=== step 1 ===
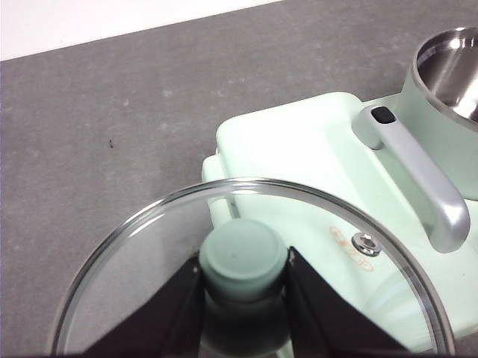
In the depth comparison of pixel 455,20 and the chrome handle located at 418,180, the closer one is the chrome handle located at 418,180.
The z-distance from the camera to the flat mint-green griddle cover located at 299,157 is 0.325 m.
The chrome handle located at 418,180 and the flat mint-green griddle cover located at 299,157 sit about 0.105 m from each other.
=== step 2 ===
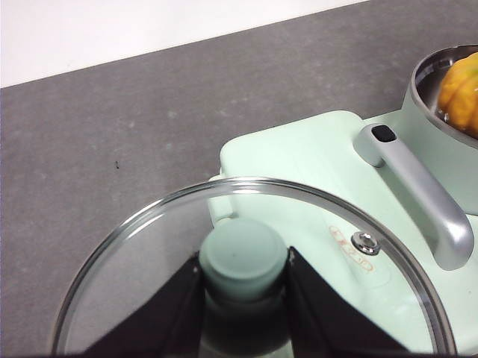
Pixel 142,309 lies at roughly 0.082 m from the camera.
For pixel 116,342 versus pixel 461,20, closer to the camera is pixel 116,342.
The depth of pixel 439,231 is 0.254 m.
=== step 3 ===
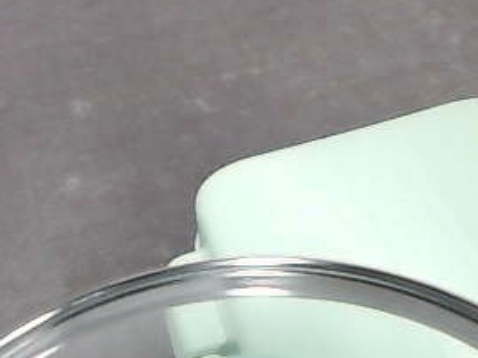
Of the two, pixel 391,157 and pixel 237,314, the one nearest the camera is pixel 237,314.
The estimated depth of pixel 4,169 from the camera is 0.516 m.
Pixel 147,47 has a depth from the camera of 0.593 m.
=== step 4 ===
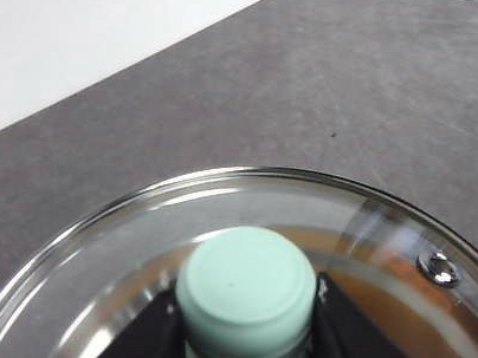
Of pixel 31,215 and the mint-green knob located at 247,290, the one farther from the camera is pixel 31,215.
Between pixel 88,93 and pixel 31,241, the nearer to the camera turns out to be pixel 31,241.
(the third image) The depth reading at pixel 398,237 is 0.332 m.
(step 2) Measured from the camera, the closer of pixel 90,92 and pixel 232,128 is pixel 232,128.
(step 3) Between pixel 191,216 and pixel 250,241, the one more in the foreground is pixel 250,241.
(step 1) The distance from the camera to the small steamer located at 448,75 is 0.357 m.
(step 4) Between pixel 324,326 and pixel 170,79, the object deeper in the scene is pixel 170,79.
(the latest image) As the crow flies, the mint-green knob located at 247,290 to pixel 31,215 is 0.402 m.
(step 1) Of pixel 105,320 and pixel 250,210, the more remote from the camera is pixel 250,210.
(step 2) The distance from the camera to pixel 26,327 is 0.348 m.
